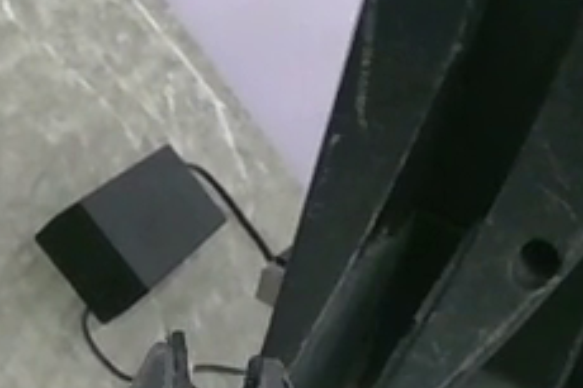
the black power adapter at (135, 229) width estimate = 56mm
